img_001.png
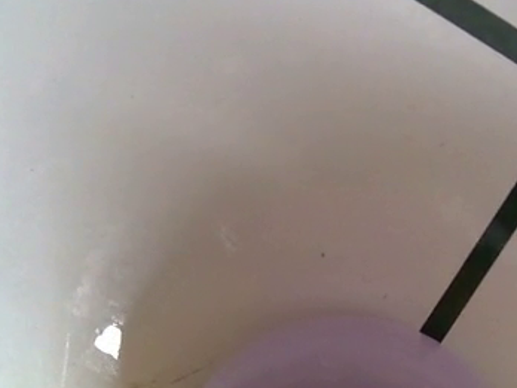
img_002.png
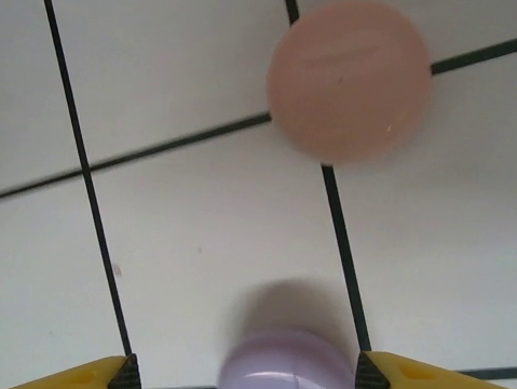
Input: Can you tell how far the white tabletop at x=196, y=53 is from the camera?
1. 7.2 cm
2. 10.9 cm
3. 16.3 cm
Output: 3
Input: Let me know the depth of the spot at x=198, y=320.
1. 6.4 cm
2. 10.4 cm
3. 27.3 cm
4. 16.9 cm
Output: 4
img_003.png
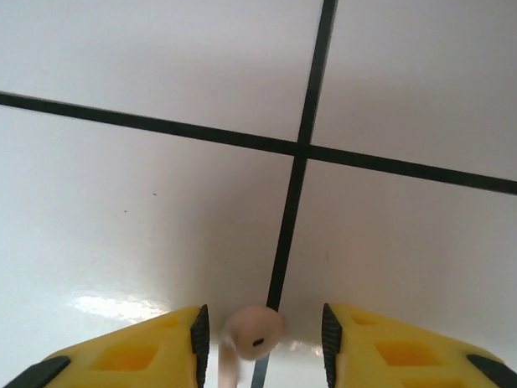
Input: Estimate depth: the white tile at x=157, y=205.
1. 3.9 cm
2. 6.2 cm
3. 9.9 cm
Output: 3
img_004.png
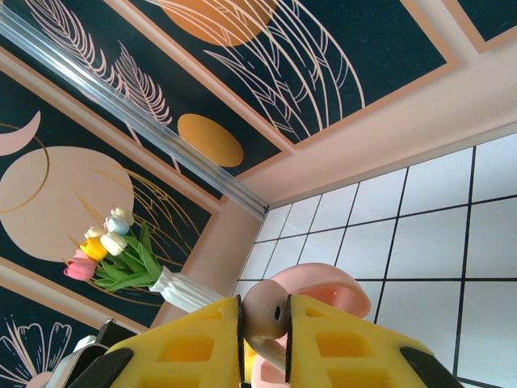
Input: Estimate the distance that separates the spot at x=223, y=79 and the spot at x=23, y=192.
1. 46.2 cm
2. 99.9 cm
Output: 1
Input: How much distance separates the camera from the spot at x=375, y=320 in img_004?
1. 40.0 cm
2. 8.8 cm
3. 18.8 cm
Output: 1
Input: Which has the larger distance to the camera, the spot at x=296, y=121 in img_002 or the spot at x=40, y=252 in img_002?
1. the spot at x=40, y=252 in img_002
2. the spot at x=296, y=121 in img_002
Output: 1
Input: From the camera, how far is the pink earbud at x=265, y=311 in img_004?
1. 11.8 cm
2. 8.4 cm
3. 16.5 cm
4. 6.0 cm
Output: 2
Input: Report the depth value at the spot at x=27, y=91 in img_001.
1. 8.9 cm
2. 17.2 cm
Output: 1
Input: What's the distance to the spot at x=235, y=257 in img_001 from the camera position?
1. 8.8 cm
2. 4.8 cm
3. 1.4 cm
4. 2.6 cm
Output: 1
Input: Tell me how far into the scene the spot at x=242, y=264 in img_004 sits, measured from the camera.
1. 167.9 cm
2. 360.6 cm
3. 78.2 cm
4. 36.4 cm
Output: 3
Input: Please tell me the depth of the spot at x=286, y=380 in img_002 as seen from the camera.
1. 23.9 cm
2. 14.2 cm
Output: 2
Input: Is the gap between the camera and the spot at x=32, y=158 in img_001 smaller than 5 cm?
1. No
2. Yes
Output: 1
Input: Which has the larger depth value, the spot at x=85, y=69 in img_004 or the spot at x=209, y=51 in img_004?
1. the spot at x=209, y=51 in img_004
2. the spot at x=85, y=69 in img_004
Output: 2
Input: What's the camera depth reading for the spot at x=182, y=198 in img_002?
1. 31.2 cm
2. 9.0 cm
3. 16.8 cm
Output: 3
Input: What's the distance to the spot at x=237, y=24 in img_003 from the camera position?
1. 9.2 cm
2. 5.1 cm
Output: 1
